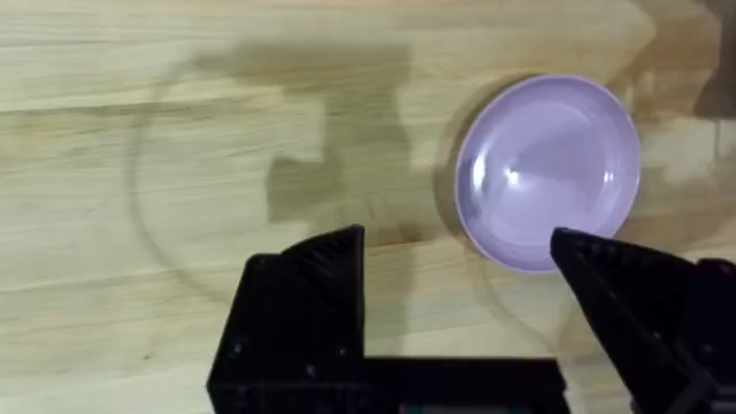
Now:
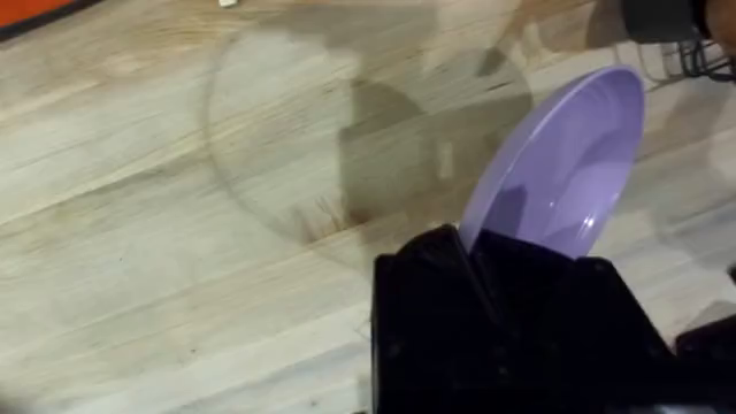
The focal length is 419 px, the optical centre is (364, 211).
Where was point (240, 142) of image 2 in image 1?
[301, 103]
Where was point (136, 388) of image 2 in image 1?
[50, 391]
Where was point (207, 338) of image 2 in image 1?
[174, 342]
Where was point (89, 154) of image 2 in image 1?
[97, 59]
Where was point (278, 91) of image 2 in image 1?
[366, 57]
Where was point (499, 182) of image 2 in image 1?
moved
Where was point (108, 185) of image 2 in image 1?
[110, 107]
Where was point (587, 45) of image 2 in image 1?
[694, 111]
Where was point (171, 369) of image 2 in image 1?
[111, 374]
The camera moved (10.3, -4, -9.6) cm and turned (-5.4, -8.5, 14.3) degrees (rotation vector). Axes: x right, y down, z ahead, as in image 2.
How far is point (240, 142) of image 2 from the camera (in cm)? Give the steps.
Match in image 1: (301, 103)
Lens distortion: small
With the camera's turn undone = (301, 103) rotated by (5.4, 8.5, -14.3) degrees = (332, 74)
Disparity in x = 332 − 240 = 92 px
Pixels from centre = 332 − 364 = -32 px
Depth = (focal length × move right − pixels from centre × move ahead) / disparity = (419 × 10.3 − (-32) × (-9.6)) / 92 = (4315.7 − 307.2) / 92 = 4008.5 / 92 = 43.6 cm
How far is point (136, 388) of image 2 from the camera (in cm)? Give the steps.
Match in image 1: (50, 391)
Lens distortion: small
With the camera's turn undone = (50, 391) rotated by (5.4, 8.5, -14.3) degrees = (189, 389)
Disparity in x = 189 − 136 = 53 px
Pixels from centre = 189 − 364 = -175 px
Depth = (focal length × move right − pixels from centre × move ahead) / disparity = (419 × 10.3 − (-175) × (-9.6)) / 53 = (4315.7 − 1680) / 53 = 2635.7 / 53 = 49.7 cm
